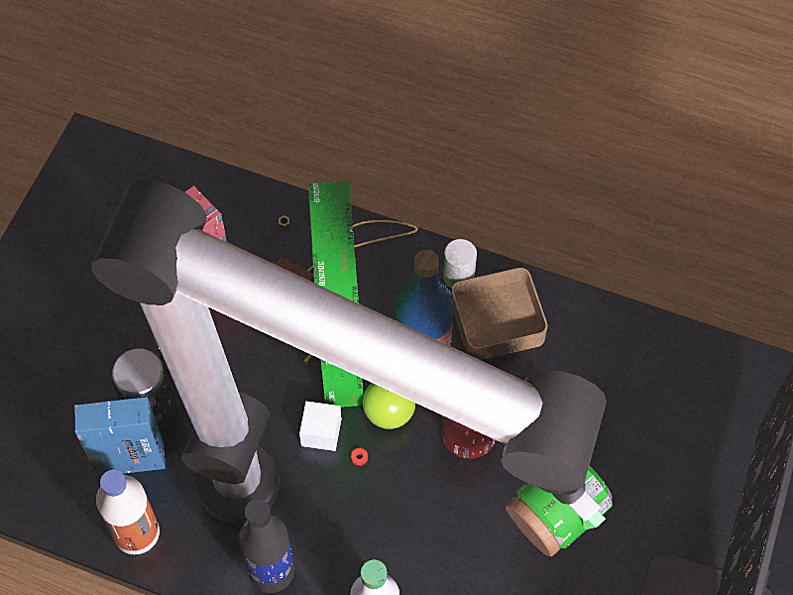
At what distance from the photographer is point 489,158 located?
3.253 metres

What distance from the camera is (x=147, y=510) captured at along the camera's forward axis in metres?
1.914

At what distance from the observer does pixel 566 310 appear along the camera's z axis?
216.4 centimetres

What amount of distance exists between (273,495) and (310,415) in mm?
119

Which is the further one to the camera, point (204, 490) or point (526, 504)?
point (204, 490)

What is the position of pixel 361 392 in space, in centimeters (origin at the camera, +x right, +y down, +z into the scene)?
(-4.8, 12.9, 205.4)

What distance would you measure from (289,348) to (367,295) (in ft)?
0.453

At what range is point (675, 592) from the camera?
196.2 centimetres

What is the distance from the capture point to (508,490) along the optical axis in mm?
2038

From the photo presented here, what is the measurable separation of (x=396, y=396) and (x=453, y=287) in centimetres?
19.8

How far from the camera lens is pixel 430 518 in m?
2.019

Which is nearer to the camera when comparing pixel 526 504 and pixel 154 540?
pixel 526 504

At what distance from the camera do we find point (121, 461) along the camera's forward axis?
6.594ft

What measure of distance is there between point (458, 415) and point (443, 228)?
5.623 feet

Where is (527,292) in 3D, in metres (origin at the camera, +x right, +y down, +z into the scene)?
(0.189, -0.008, 2.175)

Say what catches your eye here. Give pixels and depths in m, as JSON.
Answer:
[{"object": "cylinder", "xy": [459, 262], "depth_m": 2.119}, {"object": "bottle", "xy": [127, 513], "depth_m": 1.873}]

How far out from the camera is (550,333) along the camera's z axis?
7.044 ft

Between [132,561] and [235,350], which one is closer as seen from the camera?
[132,561]
